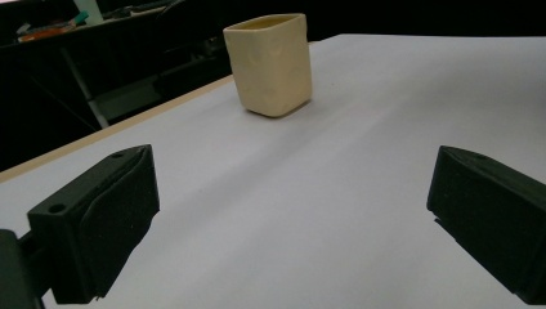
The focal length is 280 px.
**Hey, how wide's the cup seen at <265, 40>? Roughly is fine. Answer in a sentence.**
A gripper closing on the cup seen at <265, 40> needs an opening of about 4in.

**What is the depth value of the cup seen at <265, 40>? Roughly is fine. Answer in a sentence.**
The photo places the cup seen at <265, 40> at a depth of 12in.

